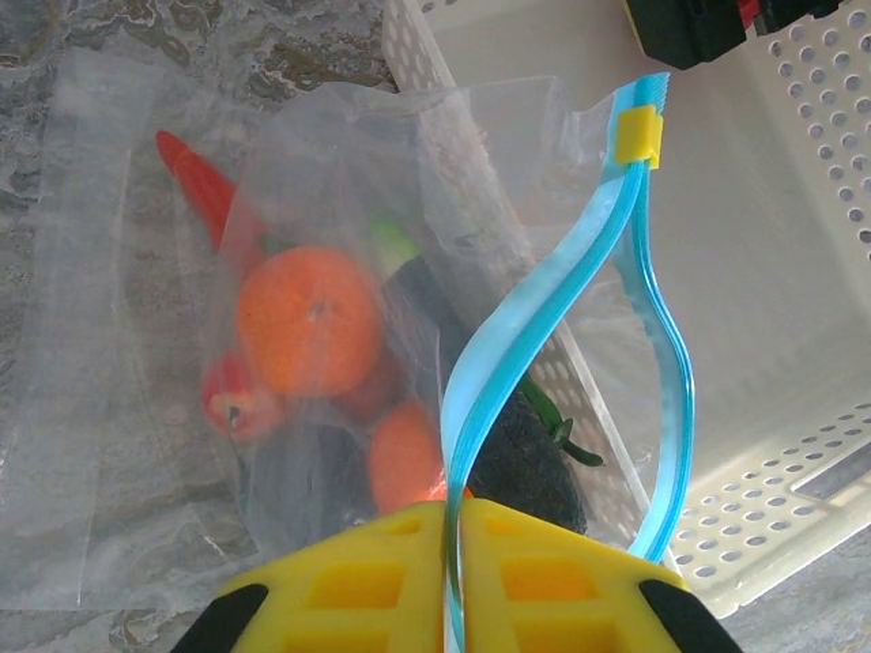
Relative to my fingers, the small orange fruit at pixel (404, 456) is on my left.
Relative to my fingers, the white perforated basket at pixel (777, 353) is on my right.
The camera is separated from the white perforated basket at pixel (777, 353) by 335 mm.
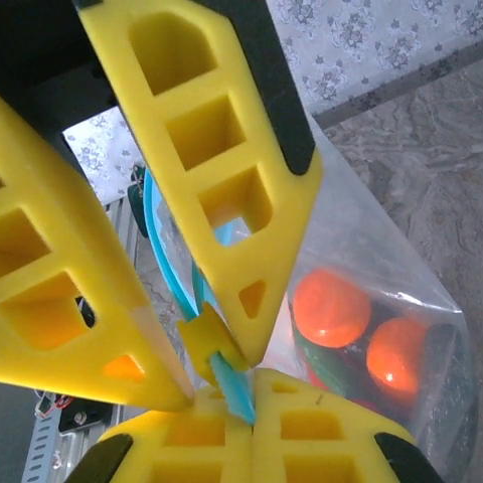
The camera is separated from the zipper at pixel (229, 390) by 69 mm.
